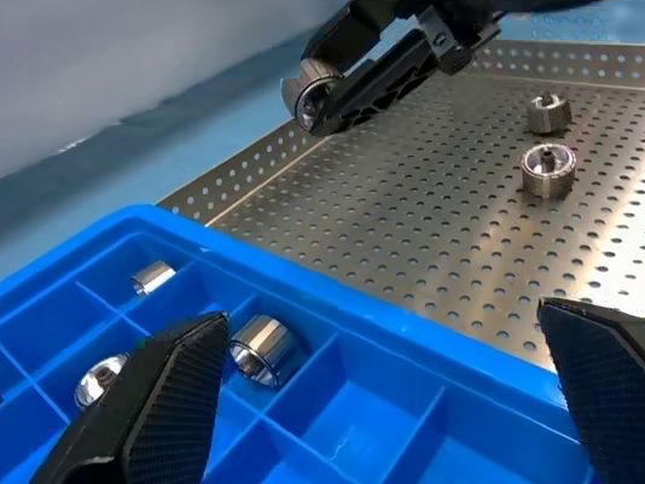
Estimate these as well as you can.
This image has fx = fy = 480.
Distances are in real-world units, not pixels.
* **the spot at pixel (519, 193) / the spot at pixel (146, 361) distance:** 0.321 m.
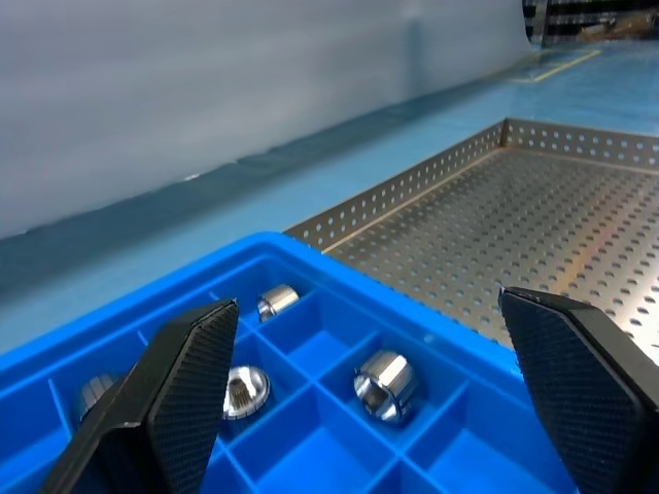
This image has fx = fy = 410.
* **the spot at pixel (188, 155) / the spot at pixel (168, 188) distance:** 0.062 m.
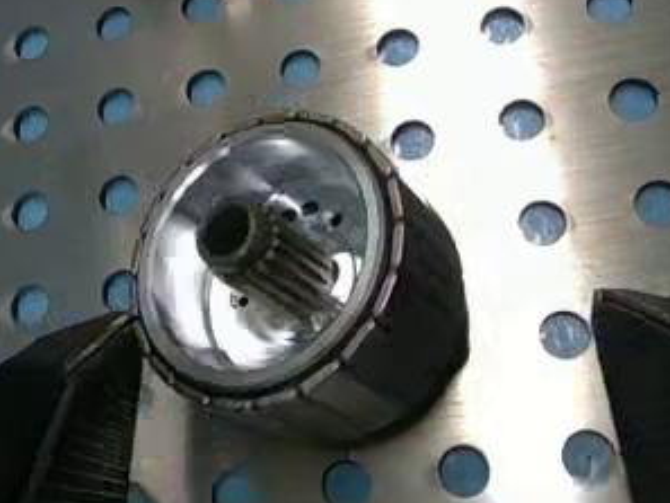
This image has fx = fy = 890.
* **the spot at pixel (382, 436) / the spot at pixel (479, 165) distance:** 0.042 m.
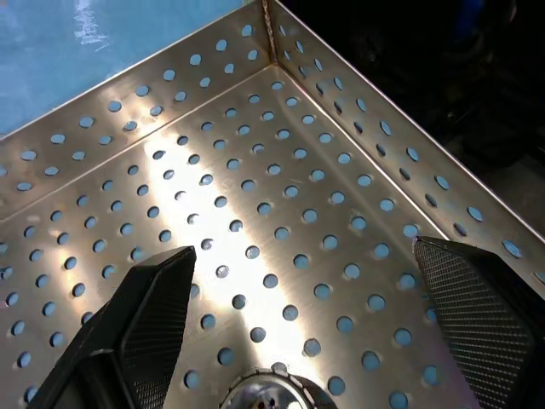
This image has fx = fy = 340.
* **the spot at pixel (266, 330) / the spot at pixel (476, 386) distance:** 0.078 m.
